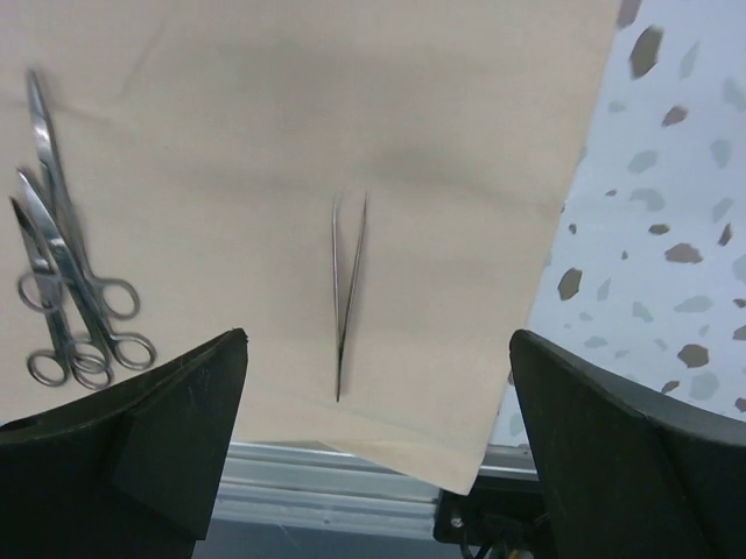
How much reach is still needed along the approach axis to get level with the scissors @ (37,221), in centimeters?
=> 10.5 cm
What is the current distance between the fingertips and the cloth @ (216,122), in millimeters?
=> 145 mm
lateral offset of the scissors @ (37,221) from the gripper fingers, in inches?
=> Left: 7.4 in
